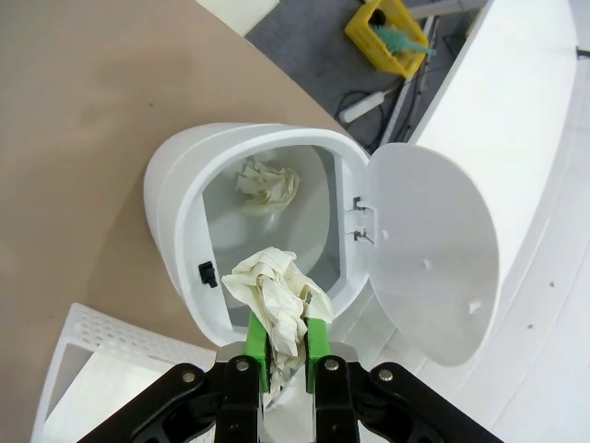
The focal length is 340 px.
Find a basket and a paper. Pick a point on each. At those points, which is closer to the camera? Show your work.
Basket: at (404, 64), depth: about 136.1 cm
Paper: at (271, 186), depth: about 27.7 cm
Compare the depths: 27.7 < 136.1
Closer: paper
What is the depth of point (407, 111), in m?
1.595
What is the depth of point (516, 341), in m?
1.010
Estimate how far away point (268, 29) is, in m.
1.100
